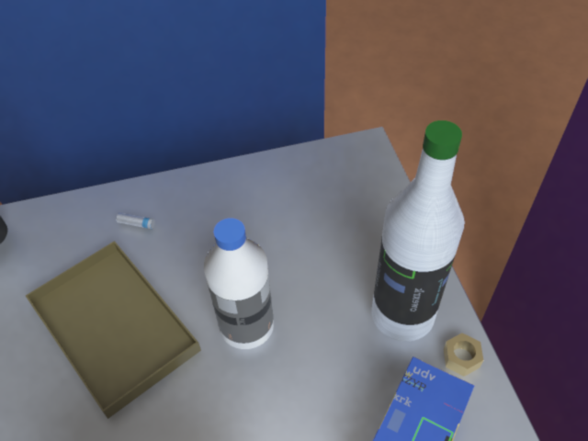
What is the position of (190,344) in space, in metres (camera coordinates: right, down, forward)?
(-0.121, 0.146, 0.727)

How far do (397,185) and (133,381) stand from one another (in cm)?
43.6

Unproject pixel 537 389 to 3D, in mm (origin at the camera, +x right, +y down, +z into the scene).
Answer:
(552, 382, 1404)

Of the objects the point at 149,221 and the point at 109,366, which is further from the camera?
the point at 149,221

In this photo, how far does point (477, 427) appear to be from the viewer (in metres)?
0.662

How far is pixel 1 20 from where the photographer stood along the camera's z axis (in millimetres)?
1023

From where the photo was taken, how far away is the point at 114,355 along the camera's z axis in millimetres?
722

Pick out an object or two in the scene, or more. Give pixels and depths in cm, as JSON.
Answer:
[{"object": "tray", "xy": [113, 327], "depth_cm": 74.4}, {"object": "nut", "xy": [467, 345], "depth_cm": 70.9}, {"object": "bottle", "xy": [239, 286], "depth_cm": 62.0}]

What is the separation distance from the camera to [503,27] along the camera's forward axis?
8.176 feet

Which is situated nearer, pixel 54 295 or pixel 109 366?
pixel 109 366

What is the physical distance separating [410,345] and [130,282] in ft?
1.162

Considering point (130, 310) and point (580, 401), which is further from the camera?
point (580, 401)

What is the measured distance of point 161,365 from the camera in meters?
0.713

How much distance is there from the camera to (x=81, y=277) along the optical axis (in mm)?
790

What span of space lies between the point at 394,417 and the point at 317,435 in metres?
0.107

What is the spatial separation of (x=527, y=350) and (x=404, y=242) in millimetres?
973

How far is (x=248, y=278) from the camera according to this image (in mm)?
620

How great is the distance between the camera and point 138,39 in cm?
111.3
